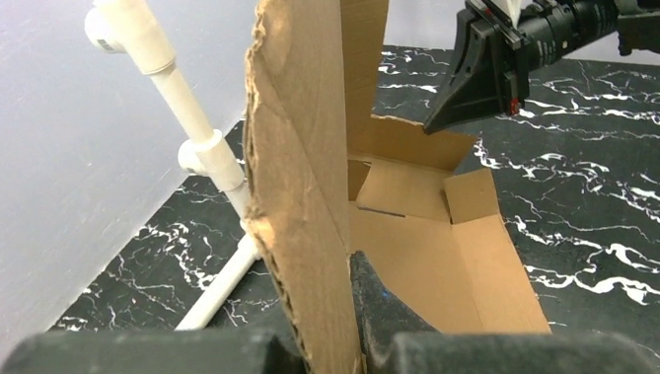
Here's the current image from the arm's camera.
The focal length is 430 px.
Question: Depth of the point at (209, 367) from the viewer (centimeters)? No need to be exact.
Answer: about 3 centimeters

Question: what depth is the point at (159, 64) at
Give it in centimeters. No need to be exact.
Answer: about 37 centimeters

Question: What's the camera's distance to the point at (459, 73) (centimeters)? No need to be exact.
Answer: about 41 centimeters

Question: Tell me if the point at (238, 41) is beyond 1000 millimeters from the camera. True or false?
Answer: false

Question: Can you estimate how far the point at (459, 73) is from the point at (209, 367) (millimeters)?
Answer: about 419 millimeters

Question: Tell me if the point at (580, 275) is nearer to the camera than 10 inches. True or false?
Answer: false

